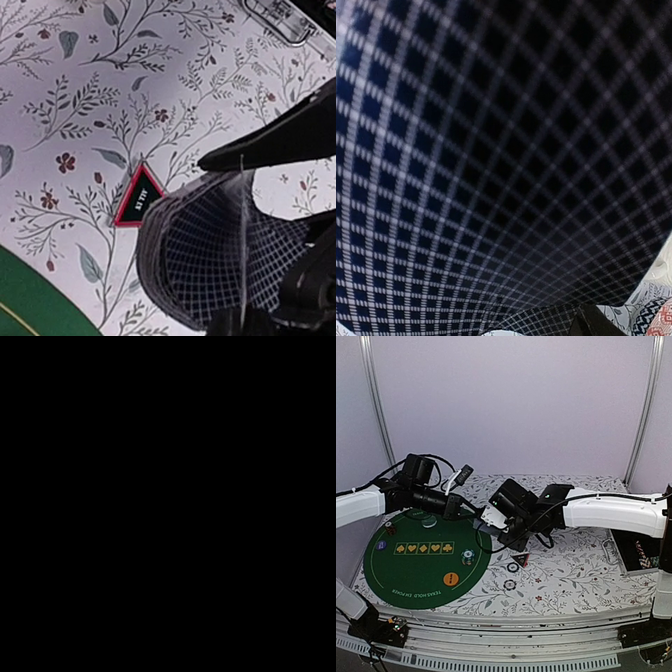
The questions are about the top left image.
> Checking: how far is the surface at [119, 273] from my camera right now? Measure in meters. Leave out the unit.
0.310
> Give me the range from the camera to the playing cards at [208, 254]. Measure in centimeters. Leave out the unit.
14.9
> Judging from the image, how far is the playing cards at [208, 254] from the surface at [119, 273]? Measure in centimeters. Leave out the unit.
17.7
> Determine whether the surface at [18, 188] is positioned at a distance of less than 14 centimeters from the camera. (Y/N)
N.
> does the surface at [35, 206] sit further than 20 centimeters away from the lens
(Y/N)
Y.
